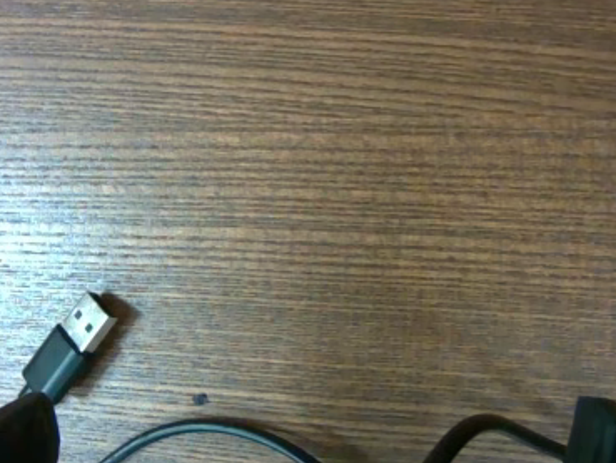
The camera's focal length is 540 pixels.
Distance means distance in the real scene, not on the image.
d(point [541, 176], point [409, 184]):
3 centimetres.
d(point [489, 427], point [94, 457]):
11 centimetres.
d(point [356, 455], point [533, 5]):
13 centimetres.
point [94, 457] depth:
15 centimetres.
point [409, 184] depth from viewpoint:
15 centimetres.
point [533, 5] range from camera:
15 centimetres.
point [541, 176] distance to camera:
14 centimetres.
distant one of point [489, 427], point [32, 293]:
Point [32, 293].
